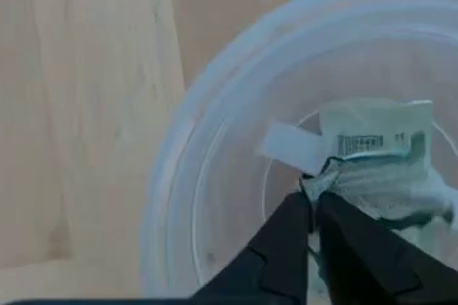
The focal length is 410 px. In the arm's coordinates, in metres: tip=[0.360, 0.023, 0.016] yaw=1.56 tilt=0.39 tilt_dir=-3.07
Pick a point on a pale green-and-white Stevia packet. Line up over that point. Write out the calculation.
Pale green-and-white Stevia packet: at (377, 146)
Where the gripper would land: (306, 196)
Offset right in the image ~ 0.019 m
Offset up in the image ~ 0.015 m
Image right, in the arm's axes = (cos(yaw), sin(yaw)) = (cos(1.56), sin(1.56)) = (0.011, 1.000)
Image up, in the arm's axes = (-sin(yaw), cos(yaw)) = (-1.000, 0.011)
Move = offset right * image right + offset up * image up = 0.019 * (0.011, 1.000) + 0.015 * (-1.000, 0.011) = (-0.015, 0.019) m
Goal = tip + move = (0.360, 0.023) + (-0.015, 0.019) = (0.345, 0.042) m
Length of the move = sqrt((-0.015)**2 + 0.019**2) = 0.024 m
Lined up before moving (within 0.02 m)? 0.024 >= 0.02, so no
